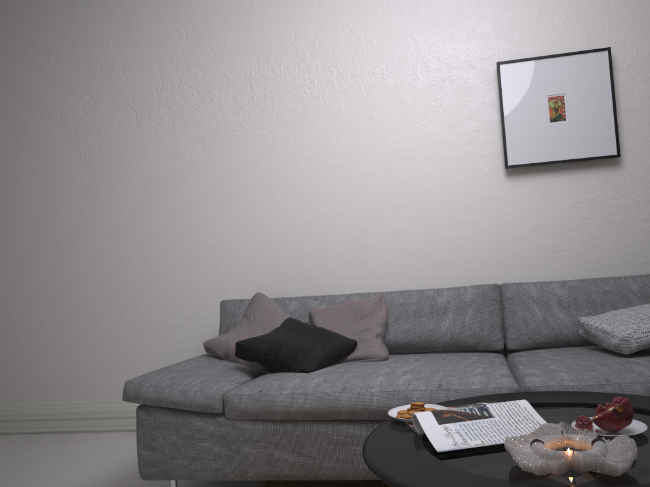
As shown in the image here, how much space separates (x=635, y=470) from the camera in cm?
111

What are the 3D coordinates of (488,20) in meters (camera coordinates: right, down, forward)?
(0.90, -1.22, 3.16)

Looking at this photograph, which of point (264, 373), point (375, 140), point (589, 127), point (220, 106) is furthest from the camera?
point (220, 106)

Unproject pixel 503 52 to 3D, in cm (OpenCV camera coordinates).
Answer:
(97, -105, 314)

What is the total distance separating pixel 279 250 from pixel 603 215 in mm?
1787

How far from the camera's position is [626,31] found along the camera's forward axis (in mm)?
2990

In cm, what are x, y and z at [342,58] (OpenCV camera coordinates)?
(10, -107, 334)

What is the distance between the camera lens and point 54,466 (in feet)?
9.81

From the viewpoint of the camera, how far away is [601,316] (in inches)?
95.9

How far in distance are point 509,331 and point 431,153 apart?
1.08 m

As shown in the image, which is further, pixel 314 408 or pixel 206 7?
pixel 206 7

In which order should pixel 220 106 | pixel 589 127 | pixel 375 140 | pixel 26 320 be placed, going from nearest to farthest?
pixel 589 127, pixel 375 140, pixel 220 106, pixel 26 320

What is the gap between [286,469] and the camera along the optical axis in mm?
2151

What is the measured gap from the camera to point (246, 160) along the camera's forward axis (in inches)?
136

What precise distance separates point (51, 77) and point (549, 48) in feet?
9.93

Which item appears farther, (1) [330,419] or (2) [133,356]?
(2) [133,356]

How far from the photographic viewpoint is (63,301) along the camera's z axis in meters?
3.71

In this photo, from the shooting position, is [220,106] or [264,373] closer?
[264,373]

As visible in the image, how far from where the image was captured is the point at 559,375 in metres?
2.03

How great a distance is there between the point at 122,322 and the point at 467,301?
6.92 ft

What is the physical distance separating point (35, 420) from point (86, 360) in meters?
0.51

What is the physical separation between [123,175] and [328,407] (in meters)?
2.23

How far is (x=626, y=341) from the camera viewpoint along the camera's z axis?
2.15m
